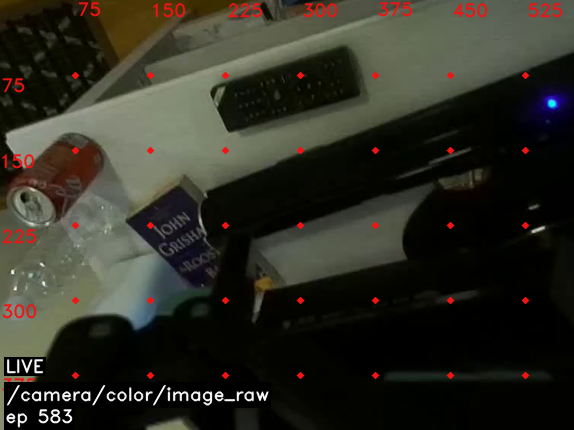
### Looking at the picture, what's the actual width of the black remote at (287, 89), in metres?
About 0.059 metres

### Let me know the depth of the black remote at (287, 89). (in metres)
About 0.611 metres

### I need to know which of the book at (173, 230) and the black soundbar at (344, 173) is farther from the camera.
The book

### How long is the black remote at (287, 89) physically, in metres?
About 0.166 metres

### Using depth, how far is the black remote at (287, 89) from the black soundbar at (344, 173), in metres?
About 0.112 metres

